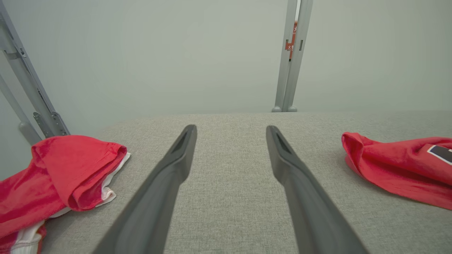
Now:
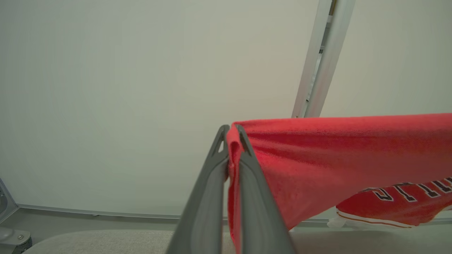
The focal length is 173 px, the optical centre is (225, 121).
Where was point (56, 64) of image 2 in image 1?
[88, 12]
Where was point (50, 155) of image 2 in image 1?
[91, 95]
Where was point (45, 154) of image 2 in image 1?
[87, 95]
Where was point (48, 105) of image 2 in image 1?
[86, 50]
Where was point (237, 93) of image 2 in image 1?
[231, 16]
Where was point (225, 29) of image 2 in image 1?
out of view
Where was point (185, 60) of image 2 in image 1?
out of view
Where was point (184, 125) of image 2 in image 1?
[193, 51]
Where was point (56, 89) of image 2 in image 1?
[90, 34]
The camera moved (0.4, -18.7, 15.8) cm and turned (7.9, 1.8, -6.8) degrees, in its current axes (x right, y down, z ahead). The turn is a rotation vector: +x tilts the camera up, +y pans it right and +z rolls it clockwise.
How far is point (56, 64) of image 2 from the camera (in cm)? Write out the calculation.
In image 1: (88, 12)
Lens distortion: too large to triangulate
Estimated depth ≈ 42.1 cm
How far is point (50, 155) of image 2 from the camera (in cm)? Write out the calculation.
In image 1: (91, 95)
Lens distortion: too large to triangulate
Estimated depth ≈ 53.5 cm
